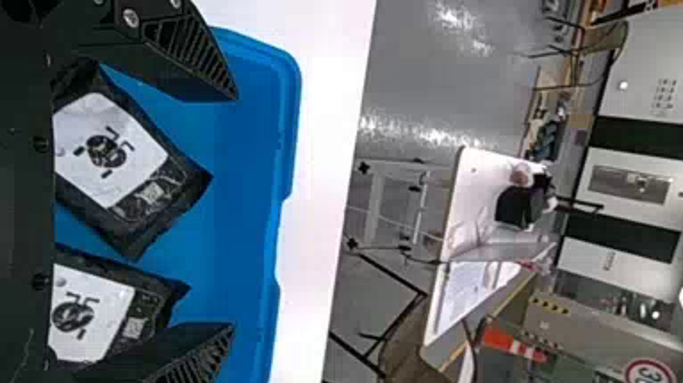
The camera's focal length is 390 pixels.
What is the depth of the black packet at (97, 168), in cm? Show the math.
Physical size ~ 7.5 cm
Edges: (63, 203), (147, 118)
Size in the image = sqrt((147 - 63)**2 + (203 - 118)**2) = 120 px
Distance from the camera = focal length * physical size / size in the image = 390 * 7.5 / 120 = 24.4 cm
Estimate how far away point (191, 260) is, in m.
0.358
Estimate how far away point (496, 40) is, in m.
2.914
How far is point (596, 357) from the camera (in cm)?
702.4
